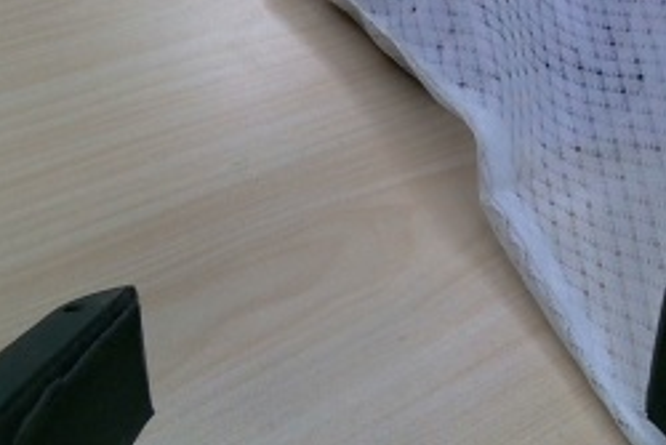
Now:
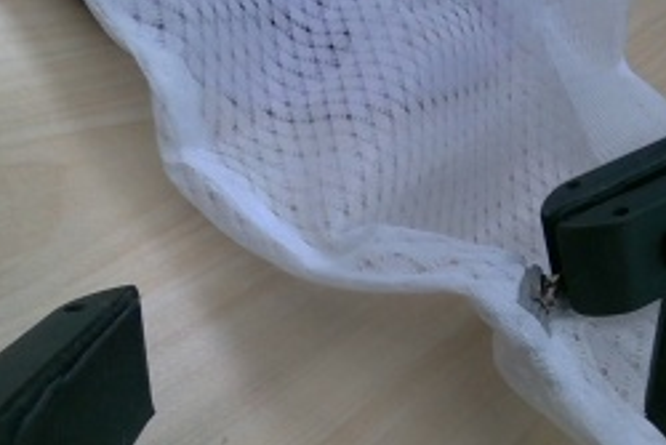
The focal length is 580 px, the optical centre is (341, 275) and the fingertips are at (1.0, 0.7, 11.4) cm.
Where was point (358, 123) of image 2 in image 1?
[663, 154]
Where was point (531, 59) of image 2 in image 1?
out of view
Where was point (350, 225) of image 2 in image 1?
[662, 257]
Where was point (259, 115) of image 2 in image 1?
[567, 152]
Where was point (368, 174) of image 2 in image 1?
out of view
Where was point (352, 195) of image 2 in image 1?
[663, 226]
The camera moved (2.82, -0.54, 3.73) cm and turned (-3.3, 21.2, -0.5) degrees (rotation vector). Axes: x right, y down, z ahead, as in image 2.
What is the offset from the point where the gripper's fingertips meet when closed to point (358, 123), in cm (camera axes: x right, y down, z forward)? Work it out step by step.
Same point in image 1: (663, 154)
Lens distortion: small
Without the rotation = (663, 154) rotated by (3.3, -21.2, 0.5) degrees = (424, 137)
Parallax in x = 424 − 358 = 66 px
Pixels from centre = 424 − 341 = 83 px
Depth = (focal length × move right − pixels from centre × move ahead) ÷ parallax = (580 × 2.82 − 83 × 3.73) ÷ 66 = (1635.6 − 309.59) ÷ 66 = 1326.01 ÷ 66 = 20.1 cm
Right of the camera = (x − centre x) × depth ÷ focal length = (358 − 341) × 20.1 ÷ 580 = 0.6 cm
Down from the camera = (y − centre y) × depth ÷ focal length = (123 − 275) × 20.1 ÷ 580 = -5.3 cm
From the fingertips = (right, down, depth) − fingertips = (0.6, -5.3, 20.1) − (1.0, 0.7, 11.4) = (-0.4, -6.0, 8.7) cm
If I closed now, would that point be between the fingertips? no
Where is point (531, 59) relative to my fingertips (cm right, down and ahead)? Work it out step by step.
Same point in image 1: out of view, so can't triangulate
Depth by eye ≈ 25.3 cm
Right of the camera = (x − centre x) × depth ÷ focal length = (531 − 341) × 25.3 ÷ 580 = 8.3 cm
Down from the camera = (y − centre y) × depth ÷ focal length = (59 − 275) × 25.3 ÷ 580 = -9.4 cm
From the fingertips = (right, down, depth) − fingertips = (8.3, -9.4, 25.3) − (1.0, 0.7, 11.4) = (7.3, -10.1, 13.9) cm
If I closed now, would that point be between the fingertips? no
